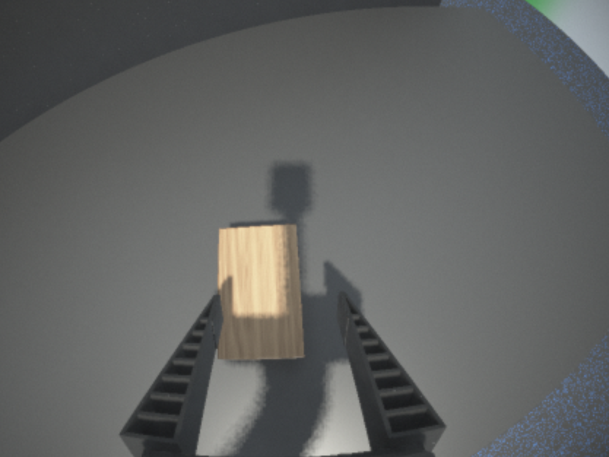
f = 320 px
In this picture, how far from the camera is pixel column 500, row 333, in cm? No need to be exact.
23 cm.
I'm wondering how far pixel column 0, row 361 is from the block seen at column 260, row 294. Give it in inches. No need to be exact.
12 in.
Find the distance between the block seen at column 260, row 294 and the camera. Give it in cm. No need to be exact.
20 cm.
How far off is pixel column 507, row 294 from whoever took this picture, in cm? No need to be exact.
25 cm.
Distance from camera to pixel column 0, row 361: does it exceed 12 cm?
Yes.
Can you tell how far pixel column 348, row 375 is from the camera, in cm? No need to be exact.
22 cm.
